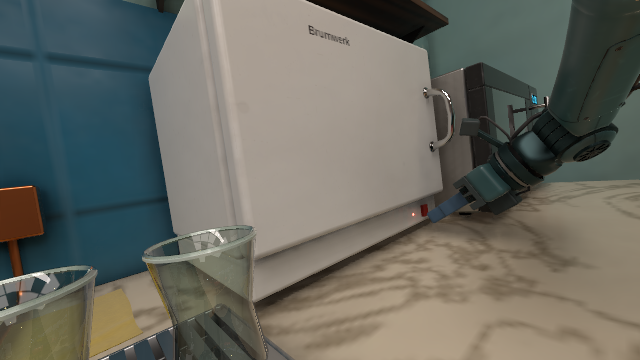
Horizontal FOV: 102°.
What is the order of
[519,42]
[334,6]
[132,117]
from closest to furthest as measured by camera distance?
[132,117] → [334,6] → [519,42]

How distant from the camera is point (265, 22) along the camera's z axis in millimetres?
266

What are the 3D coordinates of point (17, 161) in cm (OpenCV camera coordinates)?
(-42.8, -2.6, 37.0)

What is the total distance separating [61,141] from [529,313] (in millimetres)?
619

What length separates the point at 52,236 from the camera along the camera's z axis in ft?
1.276

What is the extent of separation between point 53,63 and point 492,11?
1368 millimetres

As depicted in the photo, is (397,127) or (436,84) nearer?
(397,127)

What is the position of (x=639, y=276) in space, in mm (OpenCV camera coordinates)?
(296, 89, 242)

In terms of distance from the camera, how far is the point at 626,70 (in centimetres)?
22.1

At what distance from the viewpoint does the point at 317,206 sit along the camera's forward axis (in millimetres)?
298

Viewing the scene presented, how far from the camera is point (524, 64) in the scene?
39.21 inches

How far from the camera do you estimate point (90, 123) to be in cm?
42.4

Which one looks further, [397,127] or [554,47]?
[554,47]

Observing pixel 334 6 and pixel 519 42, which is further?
pixel 519 42

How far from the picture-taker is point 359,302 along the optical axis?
264 millimetres

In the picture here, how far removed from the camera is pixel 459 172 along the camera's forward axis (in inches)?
20.33

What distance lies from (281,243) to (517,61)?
3.981 ft

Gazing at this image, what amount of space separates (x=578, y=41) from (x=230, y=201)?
13.15 inches

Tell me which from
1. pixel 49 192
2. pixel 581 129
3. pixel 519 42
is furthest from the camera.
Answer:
pixel 519 42

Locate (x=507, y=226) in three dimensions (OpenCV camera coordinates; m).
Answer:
(0.314, 0.078, 0.437)

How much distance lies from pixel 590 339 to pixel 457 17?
1332 millimetres

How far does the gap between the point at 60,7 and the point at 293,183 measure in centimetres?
48.3

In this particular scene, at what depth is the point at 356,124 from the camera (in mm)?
350
